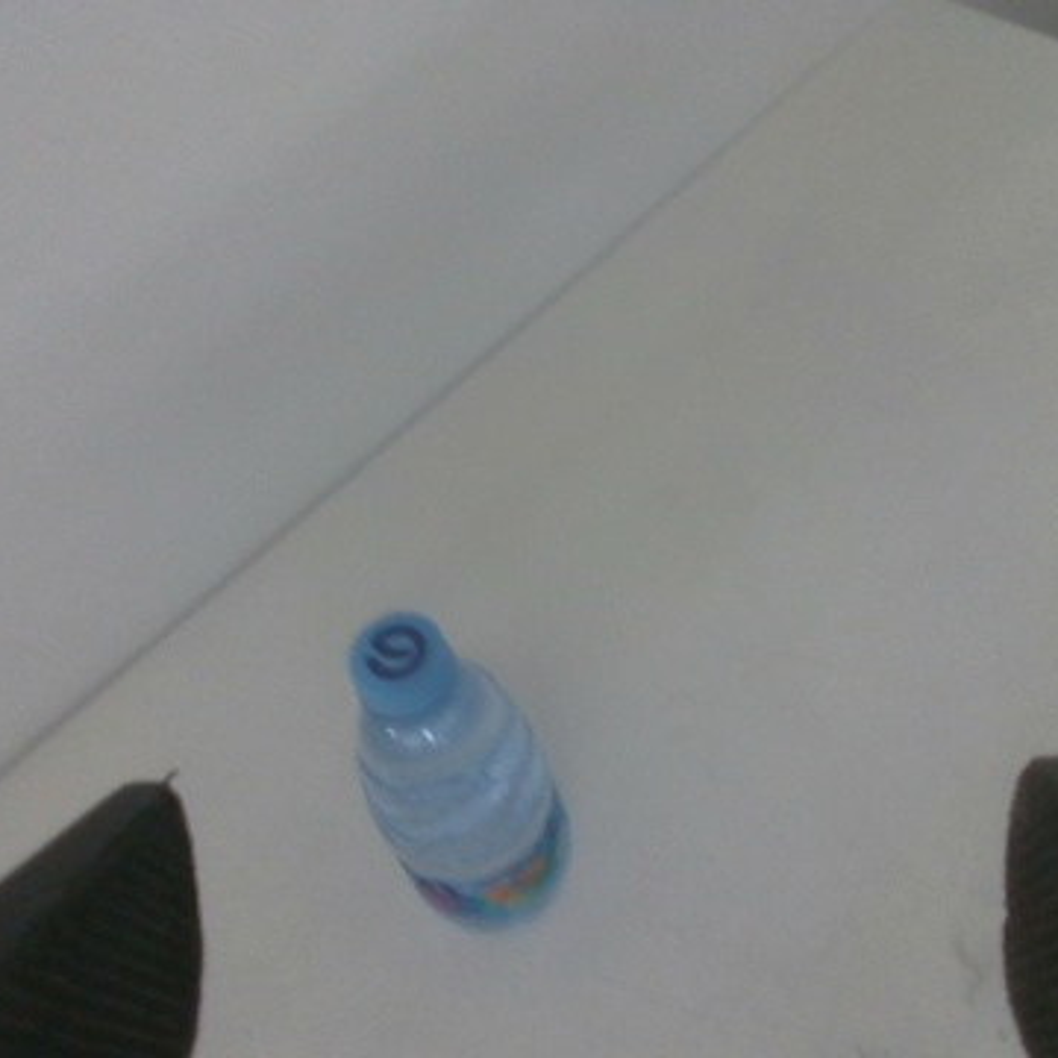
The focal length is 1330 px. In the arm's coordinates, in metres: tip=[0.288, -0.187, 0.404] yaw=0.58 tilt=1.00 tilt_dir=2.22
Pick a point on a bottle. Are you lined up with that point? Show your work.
Bottle: pixel (454, 768)
Where the gripper would land if it went straight down: below the image
Offset right in the image: about -0.072 m
Offset up in the image: about 0.153 m
Image right, in the arm's axes = (cos(yaw), sin(yaw)) = (cos(0.58), sin(0.58)) = (0.836, 0.548)
Image up, in the arm's axes = (-sin(yaw), cos(yaw)) = (-0.548, 0.836)
Move = offset right * image right + offset up * image up = -0.072 * (0.836, 0.548) + 0.153 * (-0.548, 0.836) = (-0.144, 0.088) m
Goal = tip + move = (0.288, -0.187) + (-0.144, 0.088) = (0.144, -0.099) m
Distance to move = sqrt((-0.144)^2 + 0.088^2) = 0.169 m
Lined up (within 0.02 m)? 0.169 >= 0.02, so no
